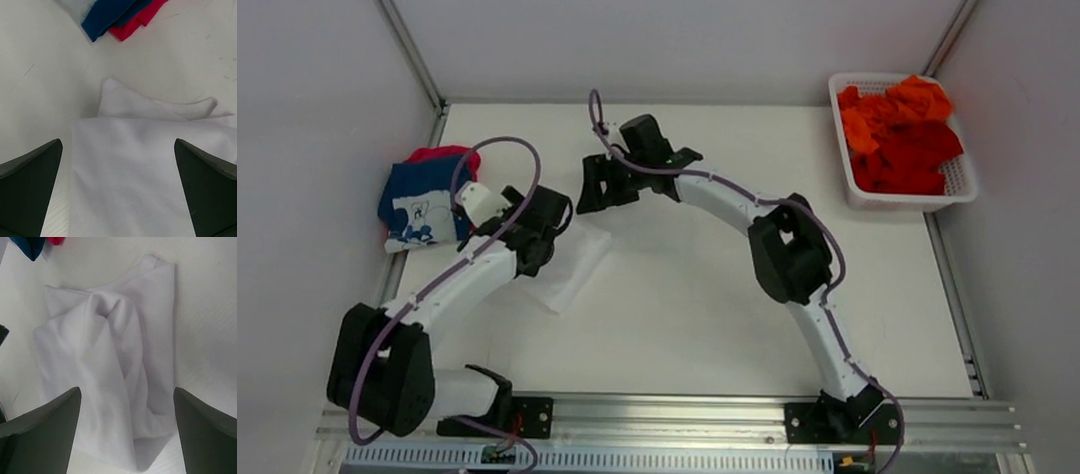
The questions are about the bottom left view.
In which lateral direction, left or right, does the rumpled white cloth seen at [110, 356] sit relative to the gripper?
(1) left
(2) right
(1) left
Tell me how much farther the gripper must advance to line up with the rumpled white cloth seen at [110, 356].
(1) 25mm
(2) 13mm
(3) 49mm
(3) 49mm
